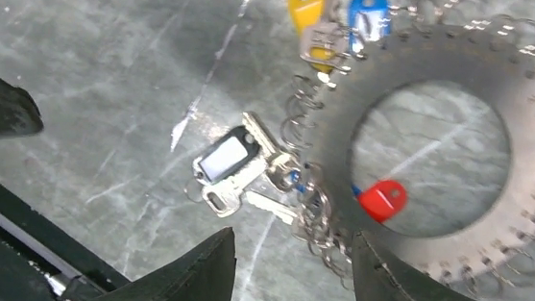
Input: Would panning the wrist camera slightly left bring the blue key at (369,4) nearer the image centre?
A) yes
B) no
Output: B
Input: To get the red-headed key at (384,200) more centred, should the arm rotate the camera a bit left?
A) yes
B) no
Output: B
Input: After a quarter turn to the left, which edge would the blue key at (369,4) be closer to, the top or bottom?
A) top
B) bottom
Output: A
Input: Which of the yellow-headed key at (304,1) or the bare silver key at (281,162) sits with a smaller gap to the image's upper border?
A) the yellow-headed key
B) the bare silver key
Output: A
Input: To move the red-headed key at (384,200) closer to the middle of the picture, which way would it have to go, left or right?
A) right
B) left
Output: B
